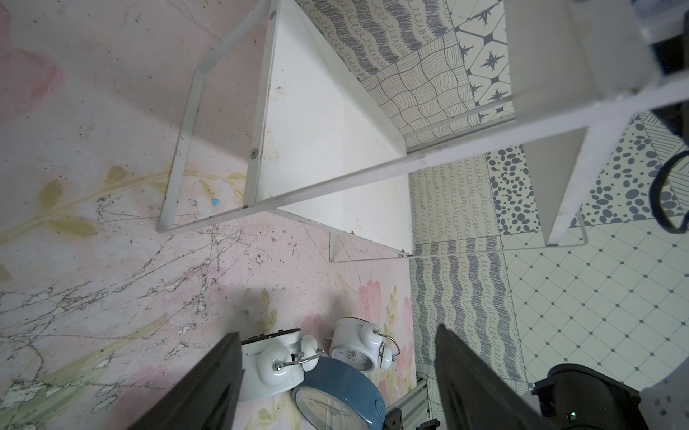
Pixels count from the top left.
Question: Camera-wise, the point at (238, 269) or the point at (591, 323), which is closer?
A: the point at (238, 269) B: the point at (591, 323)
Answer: A

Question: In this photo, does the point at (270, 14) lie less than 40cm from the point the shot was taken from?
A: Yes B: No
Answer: A

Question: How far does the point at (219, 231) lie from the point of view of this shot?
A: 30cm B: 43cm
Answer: A

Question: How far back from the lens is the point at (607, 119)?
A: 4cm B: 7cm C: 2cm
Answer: B

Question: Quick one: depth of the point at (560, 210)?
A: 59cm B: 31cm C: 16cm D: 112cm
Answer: C

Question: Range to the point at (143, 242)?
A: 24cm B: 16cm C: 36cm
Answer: A

